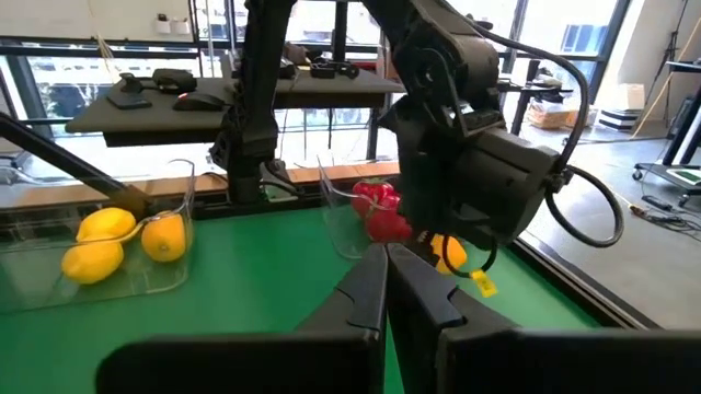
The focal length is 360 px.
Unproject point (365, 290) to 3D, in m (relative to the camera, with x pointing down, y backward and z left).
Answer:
(0.019, -0.072, -0.001)

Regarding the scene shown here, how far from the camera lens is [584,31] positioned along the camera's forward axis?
4548 mm

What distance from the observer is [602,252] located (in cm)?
215.6

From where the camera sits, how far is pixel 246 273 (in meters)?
0.451

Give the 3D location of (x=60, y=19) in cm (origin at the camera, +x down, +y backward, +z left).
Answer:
(-120.5, -237.0, 203.0)

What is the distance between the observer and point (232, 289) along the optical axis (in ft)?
1.386

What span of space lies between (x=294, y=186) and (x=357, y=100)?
425mm

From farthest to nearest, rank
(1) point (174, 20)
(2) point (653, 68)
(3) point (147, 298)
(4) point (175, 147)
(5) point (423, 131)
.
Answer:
(2) point (653, 68), (1) point (174, 20), (4) point (175, 147), (3) point (147, 298), (5) point (423, 131)

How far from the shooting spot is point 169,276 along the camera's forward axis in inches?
16.96

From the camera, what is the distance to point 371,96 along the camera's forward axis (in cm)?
97.5

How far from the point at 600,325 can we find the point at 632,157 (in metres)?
4.508

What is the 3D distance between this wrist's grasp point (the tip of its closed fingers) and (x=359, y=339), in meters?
0.075

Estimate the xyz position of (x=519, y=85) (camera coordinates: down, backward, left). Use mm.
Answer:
(-862, -2736, -1252)

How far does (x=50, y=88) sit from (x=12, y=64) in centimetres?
23.3

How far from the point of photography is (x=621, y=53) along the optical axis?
15.253ft

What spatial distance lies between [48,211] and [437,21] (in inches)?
23.19

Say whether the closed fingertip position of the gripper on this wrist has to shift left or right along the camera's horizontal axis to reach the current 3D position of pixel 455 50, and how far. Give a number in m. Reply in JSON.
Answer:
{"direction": "right", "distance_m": 0.060}

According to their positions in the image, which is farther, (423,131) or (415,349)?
(423,131)

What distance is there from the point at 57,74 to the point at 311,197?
3.072 metres

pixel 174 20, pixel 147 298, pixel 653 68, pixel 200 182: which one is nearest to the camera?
pixel 147 298

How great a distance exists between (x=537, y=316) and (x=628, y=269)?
2099 millimetres

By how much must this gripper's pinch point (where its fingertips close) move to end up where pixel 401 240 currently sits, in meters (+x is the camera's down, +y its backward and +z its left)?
(0.044, -0.396, -0.050)

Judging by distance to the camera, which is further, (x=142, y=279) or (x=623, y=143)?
(x=623, y=143)

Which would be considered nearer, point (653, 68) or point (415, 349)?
point (415, 349)

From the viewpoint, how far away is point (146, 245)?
42.7 cm

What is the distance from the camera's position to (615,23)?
459.4 centimetres

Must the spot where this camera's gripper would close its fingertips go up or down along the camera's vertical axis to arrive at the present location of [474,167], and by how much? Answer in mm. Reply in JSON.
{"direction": "up", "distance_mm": 41}
